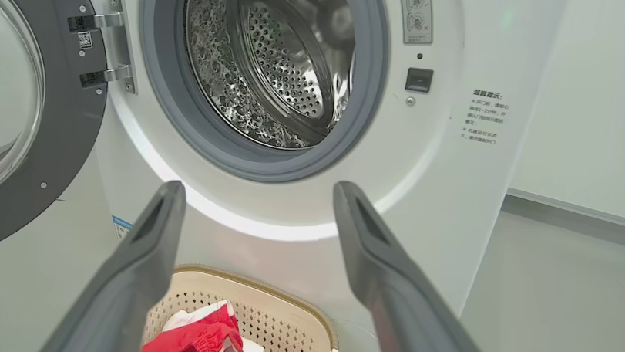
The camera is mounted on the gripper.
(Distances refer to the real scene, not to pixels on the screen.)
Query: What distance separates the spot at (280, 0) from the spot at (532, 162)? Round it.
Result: approx. 67 cm
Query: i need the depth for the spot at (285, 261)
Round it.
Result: approx. 51 cm
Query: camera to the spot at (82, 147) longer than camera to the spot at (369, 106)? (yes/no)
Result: yes
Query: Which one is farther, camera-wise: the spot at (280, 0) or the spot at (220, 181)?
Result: the spot at (280, 0)
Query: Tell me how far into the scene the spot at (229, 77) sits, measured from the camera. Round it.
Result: approx. 75 cm
